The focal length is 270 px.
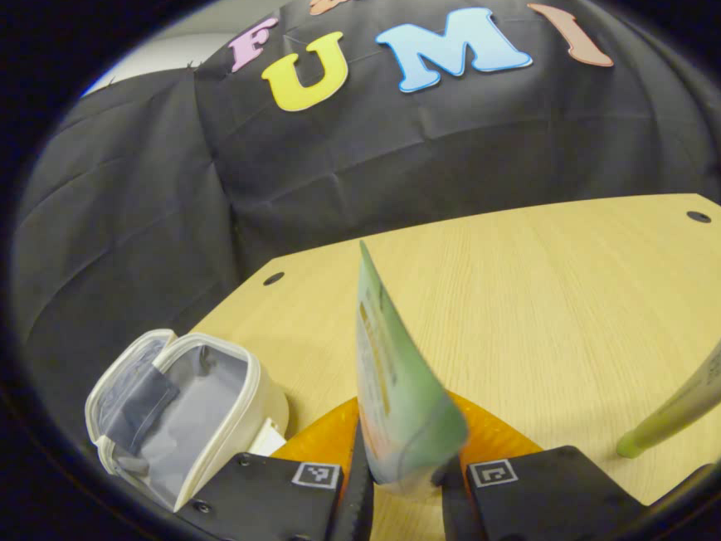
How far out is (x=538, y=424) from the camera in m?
0.127

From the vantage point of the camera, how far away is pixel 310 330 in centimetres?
35.6

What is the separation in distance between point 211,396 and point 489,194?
79.1 centimetres

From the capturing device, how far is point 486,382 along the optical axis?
184 mm

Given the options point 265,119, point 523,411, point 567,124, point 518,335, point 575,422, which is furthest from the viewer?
point 265,119

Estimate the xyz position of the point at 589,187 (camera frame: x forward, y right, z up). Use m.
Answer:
(0.471, 0.588, 0.265)

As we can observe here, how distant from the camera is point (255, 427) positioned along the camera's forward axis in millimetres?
151

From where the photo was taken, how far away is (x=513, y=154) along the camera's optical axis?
556 millimetres

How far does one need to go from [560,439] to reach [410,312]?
233mm

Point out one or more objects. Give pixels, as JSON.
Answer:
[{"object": "green tube", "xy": [397, 382]}, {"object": "open suitcase", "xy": [185, 411]}]

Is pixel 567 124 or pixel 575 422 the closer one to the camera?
pixel 575 422

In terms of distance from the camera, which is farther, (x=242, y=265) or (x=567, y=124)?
(x=242, y=265)

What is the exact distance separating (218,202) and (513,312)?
4.611ft

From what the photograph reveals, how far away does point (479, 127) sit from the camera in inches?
22.26

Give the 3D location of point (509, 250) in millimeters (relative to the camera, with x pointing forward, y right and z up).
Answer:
(358, 225, 37)

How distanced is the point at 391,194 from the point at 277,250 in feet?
2.087

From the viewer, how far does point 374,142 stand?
28.83 inches

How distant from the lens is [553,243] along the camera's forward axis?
1.061 feet
